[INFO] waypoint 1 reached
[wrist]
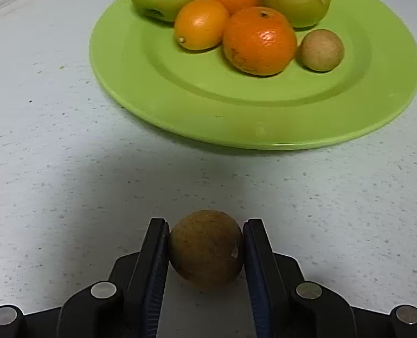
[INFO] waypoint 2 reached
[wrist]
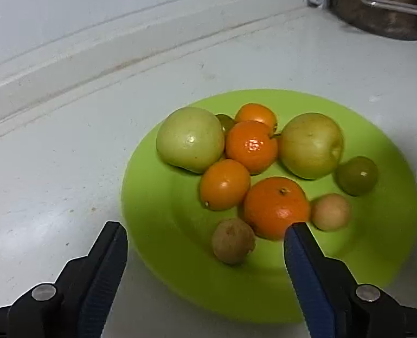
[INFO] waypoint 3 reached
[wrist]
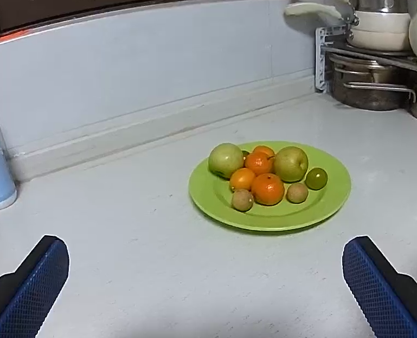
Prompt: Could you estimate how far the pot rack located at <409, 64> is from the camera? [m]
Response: Estimated at 0.545 m.

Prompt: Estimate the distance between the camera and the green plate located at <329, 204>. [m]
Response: 0.388 m.

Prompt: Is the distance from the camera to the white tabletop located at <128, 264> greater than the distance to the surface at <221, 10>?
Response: no

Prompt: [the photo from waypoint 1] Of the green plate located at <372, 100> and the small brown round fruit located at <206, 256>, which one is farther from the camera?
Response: The green plate, by depth.

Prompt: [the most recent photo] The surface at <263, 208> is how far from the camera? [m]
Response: 0.419 m, roughly.

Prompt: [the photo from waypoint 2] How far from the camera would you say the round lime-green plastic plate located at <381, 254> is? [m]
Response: Close to 0.189 m.

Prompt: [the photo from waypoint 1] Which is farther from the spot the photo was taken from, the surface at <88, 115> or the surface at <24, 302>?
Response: The surface at <88, 115>.

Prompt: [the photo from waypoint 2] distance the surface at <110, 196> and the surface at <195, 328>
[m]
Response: About 0.126 m, straight-line.

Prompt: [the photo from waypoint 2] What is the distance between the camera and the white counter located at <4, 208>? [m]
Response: Somewhere near 0.250 m.

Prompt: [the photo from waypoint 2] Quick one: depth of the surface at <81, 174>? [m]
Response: Roughly 0.276 m.

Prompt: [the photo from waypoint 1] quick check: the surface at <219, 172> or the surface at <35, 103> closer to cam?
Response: The surface at <219, 172> is closer to the camera.

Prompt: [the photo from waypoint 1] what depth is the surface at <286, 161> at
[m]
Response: 0.158 m, roughly.

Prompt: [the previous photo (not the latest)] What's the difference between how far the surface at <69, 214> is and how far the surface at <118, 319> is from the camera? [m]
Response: The surface at <69, 214> is 0.059 m farther back.

